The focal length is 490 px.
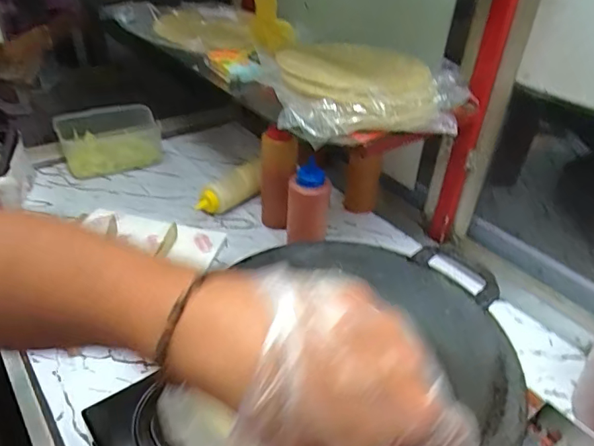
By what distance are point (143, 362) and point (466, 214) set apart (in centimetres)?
57.9

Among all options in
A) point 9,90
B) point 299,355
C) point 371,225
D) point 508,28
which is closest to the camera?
point 299,355

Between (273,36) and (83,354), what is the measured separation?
0.594 m

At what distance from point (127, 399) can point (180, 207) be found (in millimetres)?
568

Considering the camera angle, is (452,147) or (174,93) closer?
(452,147)

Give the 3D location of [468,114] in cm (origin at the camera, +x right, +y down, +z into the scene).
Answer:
(25.9, -16.3, 73.9)

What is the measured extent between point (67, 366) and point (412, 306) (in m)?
0.443

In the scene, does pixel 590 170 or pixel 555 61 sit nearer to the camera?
pixel 555 61

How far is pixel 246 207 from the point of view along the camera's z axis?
95.5 cm

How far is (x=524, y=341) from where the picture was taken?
69.9 centimetres

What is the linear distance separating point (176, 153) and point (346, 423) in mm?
1034

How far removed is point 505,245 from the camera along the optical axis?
2.836 ft

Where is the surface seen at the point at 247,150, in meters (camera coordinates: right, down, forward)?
(-0.121, -0.176, 1.188)

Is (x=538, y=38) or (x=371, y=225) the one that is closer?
(x=538, y=38)

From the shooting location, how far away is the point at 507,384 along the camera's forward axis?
0.461 meters

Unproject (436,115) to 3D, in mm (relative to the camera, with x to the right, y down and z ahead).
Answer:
(185, -142, 645)

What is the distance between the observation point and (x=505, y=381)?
464 mm

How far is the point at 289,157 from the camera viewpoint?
0.864 metres

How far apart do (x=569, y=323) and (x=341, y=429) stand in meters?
0.726

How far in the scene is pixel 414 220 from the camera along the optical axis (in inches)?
37.98

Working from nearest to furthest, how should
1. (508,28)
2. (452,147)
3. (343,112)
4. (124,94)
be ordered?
(343,112) < (508,28) < (452,147) < (124,94)

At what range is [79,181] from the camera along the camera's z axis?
3.314 feet

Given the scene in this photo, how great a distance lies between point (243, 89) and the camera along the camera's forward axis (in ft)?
2.467
